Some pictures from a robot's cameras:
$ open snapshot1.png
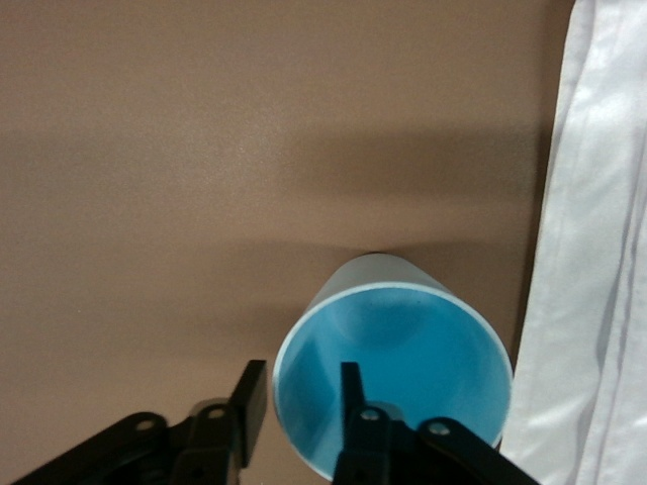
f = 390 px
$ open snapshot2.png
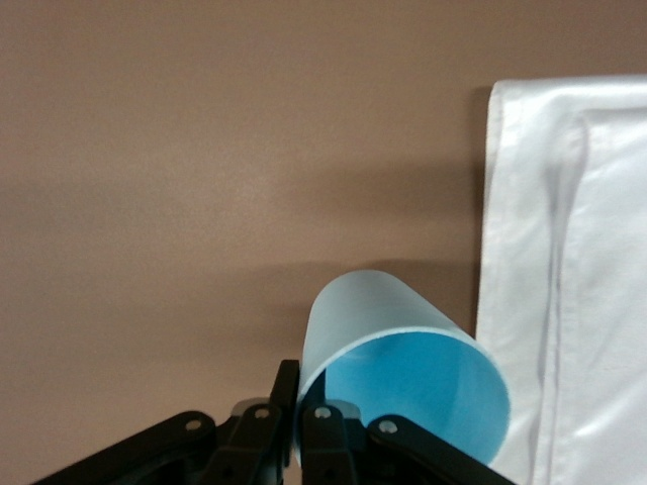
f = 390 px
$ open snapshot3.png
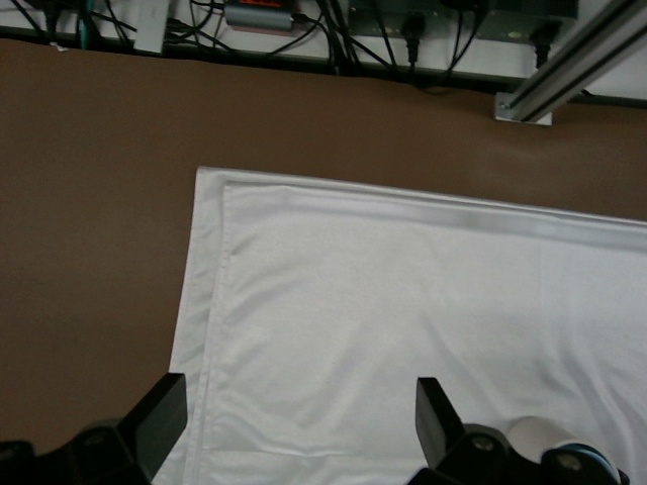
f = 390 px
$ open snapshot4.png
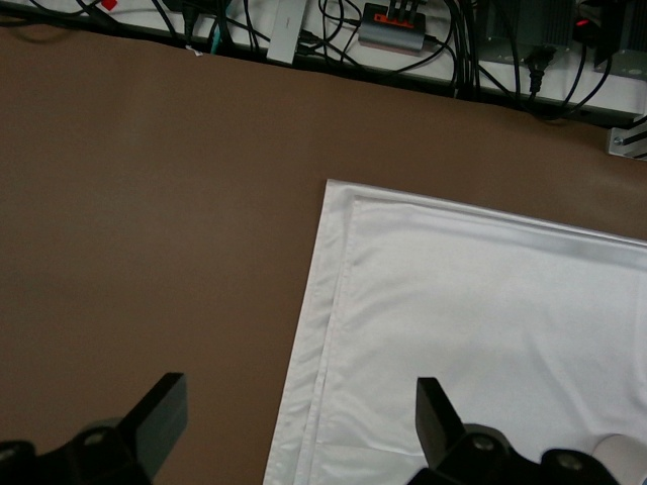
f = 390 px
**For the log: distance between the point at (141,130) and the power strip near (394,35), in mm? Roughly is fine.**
around 393 millimetres

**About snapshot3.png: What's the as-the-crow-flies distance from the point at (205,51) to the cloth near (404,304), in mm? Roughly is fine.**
around 463 millimetres

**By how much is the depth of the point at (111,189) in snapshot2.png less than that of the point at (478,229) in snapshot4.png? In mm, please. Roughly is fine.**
327 millimetres

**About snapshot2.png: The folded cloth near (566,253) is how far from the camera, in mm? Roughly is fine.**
around 223 millimetres

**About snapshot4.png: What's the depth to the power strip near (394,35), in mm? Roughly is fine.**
around 567 millimetres

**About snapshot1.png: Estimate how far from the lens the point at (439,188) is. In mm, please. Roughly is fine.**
around 191 millimetres

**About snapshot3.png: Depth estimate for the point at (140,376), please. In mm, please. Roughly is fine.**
around 513 millimetres

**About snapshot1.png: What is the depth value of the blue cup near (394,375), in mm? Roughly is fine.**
around 189 millimetres

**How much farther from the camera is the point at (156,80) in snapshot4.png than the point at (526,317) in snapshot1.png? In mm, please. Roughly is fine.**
368 millimetres

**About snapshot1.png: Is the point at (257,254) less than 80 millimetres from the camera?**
no

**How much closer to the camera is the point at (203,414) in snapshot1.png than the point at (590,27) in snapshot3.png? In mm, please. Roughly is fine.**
248 millimetres

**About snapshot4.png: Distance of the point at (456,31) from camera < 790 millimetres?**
yes

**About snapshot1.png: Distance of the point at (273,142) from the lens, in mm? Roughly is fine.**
around 192 millimetres

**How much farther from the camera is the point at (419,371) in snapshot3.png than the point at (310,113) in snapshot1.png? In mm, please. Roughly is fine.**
333 millimetres

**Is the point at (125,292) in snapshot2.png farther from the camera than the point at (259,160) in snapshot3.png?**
no

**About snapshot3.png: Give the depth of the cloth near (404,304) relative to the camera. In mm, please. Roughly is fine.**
around 528 millimetres

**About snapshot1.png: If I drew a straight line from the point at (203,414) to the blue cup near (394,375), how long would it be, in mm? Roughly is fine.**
around 100 millimetres

